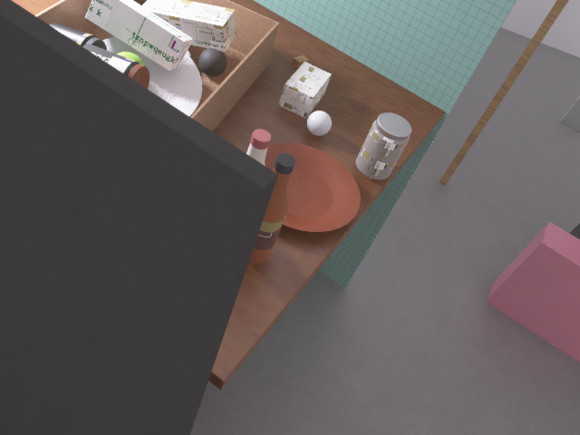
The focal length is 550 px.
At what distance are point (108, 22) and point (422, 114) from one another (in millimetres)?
808

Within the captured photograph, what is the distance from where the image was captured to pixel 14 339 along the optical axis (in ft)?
2.921

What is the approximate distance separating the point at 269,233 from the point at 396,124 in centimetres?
41.3

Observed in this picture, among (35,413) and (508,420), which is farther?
(508,420)

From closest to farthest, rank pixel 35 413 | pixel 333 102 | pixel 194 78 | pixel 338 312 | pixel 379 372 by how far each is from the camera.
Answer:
1. pixel 35 413
2. pixel 194 78
3. pixel 333 102
4. pixel 379 372
5. pixel 338 312

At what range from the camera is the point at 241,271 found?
0.463 meters

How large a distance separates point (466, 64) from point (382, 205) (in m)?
0.548

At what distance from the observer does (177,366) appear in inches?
24.07

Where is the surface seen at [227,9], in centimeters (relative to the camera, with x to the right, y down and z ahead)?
(-14.7, -48.4, 127.2)

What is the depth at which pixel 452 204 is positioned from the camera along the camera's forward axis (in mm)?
2618

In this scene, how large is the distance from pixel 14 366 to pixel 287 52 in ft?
3.292

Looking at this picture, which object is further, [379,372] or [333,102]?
[379,372]

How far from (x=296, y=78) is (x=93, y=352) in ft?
2.669

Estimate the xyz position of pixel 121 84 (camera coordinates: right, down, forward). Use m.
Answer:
(-0.126, -0.100, 0.410)

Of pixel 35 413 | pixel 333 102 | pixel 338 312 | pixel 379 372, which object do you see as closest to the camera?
pixel 35 413

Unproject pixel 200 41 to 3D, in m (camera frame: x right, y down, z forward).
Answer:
(-0.209, -0.412, 1.277)

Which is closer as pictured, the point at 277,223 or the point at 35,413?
the point at 277,223

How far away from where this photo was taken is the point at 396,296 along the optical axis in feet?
7.068

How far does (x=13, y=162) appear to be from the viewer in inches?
21.78

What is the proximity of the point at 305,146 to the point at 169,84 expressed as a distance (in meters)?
0.331

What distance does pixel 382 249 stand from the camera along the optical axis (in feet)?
7.556

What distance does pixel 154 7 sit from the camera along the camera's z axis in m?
1.271

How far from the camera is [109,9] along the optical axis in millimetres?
1135
